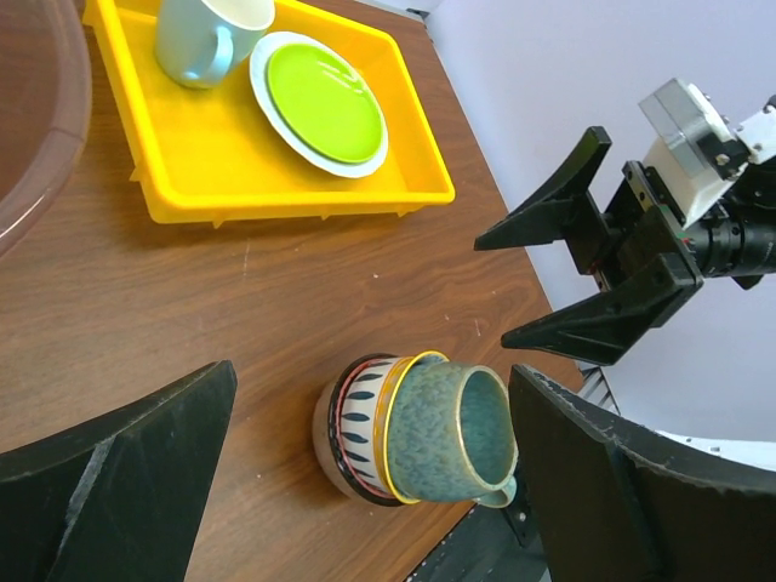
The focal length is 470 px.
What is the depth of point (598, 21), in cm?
72.2
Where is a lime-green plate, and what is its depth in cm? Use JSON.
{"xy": [321, 97], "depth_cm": 53.2}
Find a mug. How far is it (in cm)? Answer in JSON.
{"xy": [206, 36], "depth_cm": 39.0}
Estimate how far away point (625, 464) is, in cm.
7.6
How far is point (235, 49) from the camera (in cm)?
40.5
